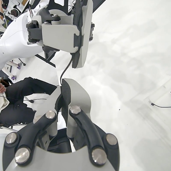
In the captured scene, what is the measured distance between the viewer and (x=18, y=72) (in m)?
2.391

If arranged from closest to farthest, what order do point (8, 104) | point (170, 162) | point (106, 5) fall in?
1. point (170, 162)
2. point (106, 5)
3. point (8, 104)

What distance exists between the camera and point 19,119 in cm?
74.9

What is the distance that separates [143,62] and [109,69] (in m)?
0.076

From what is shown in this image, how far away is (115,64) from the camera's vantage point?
282mm

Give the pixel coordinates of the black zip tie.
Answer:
(61, 77)

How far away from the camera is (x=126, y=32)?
0.951ft

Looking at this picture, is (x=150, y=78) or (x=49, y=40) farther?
(x=150, y=78)

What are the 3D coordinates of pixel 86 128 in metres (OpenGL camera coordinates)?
(0.000, -0.030, -0.073)

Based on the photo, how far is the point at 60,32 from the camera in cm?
8.5

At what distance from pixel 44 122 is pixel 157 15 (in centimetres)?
33.3

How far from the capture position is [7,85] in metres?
0.856

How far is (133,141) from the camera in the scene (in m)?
0.211

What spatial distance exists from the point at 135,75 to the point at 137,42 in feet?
0.281

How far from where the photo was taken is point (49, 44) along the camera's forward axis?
0.322ft

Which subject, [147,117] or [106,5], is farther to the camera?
[106,5]

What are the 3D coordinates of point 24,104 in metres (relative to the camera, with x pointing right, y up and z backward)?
(-0.515, -0.177, -0.814)

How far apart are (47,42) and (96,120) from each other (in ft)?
0.717
